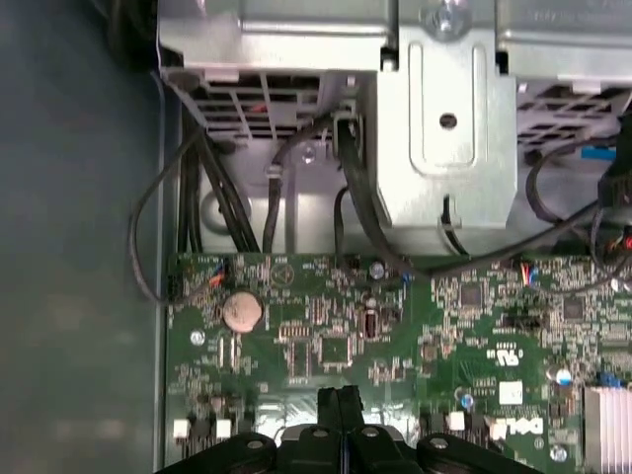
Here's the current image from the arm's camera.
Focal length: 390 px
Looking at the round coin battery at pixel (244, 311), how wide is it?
2.1 cm.
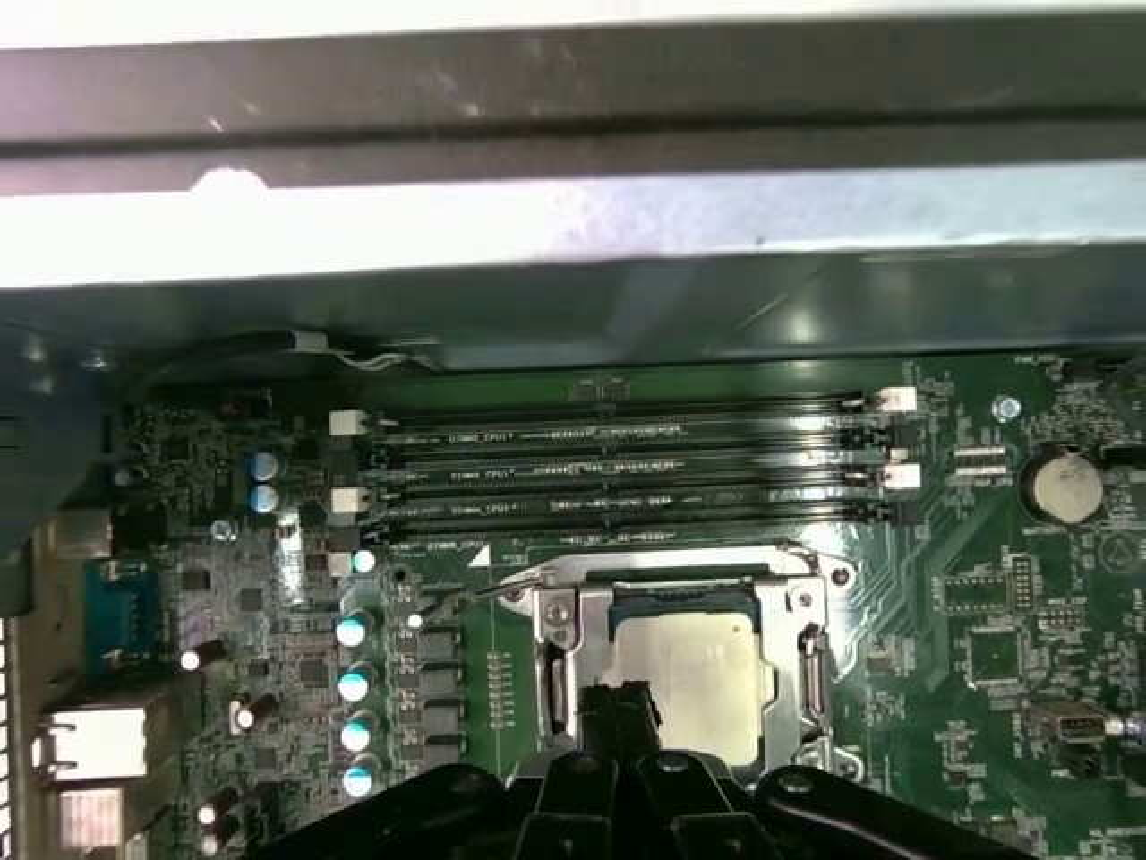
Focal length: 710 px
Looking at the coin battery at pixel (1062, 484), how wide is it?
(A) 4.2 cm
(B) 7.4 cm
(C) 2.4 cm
C
